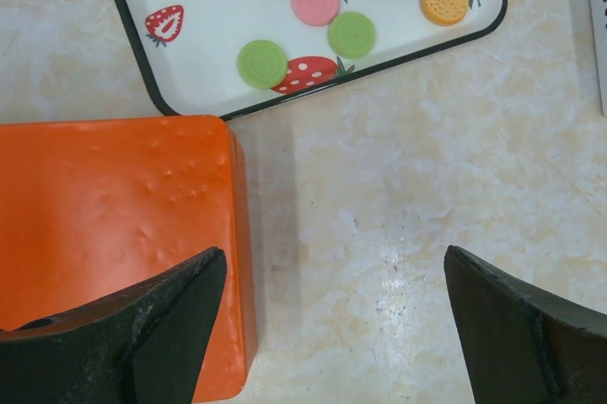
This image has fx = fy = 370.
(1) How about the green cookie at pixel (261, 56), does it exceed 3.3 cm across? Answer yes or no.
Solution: Yes
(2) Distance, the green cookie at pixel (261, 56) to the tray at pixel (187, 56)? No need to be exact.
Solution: 7 cm
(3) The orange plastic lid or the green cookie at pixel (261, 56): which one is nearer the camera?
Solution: The orange plastic lid
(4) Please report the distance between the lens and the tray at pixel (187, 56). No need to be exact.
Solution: 33 cm
